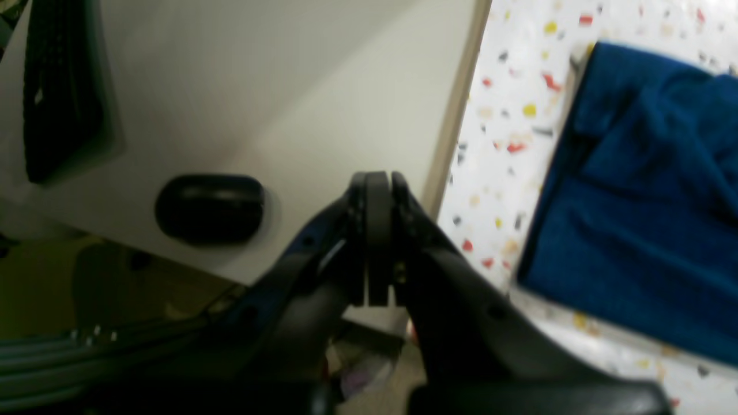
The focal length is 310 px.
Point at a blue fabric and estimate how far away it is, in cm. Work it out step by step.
Position in the image: (631, 254)
Edges: (625, 326), (702, 71)
Apparent size = sqrt((702 - 625)**2 + (326 - 71)**2) = 266 px
True size ~ 18.5 cm
Distance from the camera = focal length * true size / apparent size = 310 * 18.5 / 266 = 21.6 cm
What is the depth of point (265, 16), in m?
0.331
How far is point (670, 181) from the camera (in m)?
0.203
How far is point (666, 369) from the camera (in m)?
0.197
